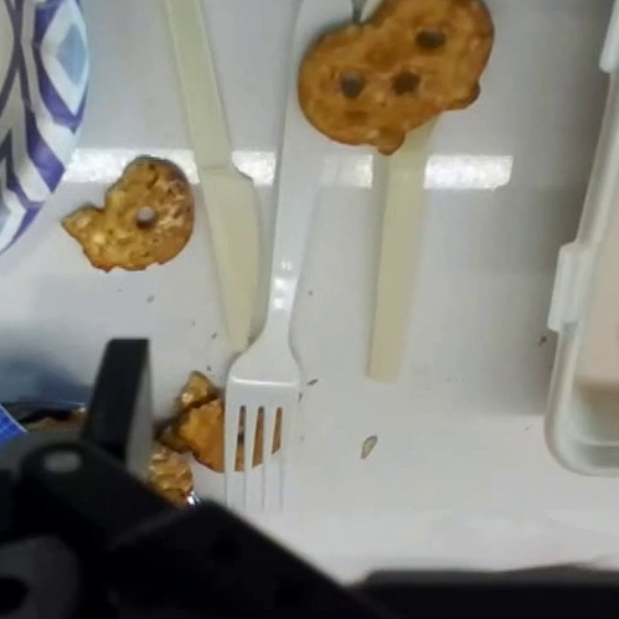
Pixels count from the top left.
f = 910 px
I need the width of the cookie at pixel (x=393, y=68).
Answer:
About 3.6 cm.
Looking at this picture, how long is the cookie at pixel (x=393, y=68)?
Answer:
About 6.1 cm, I think.
